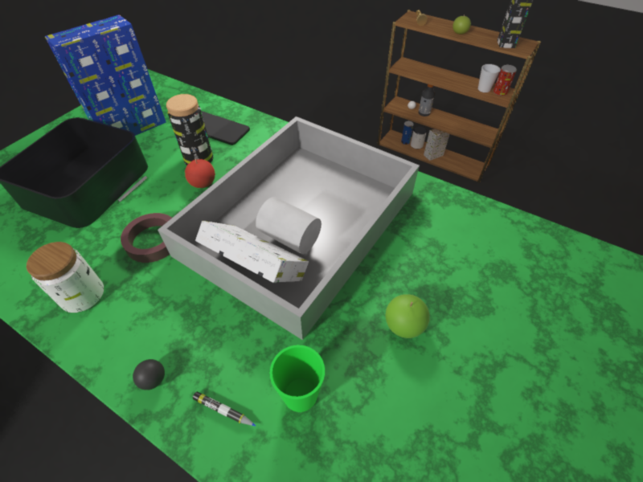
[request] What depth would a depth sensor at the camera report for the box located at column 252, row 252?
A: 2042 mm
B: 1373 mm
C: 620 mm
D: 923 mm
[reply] C
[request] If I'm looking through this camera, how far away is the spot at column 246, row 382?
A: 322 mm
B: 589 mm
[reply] B
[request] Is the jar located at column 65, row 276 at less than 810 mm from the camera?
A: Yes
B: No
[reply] A
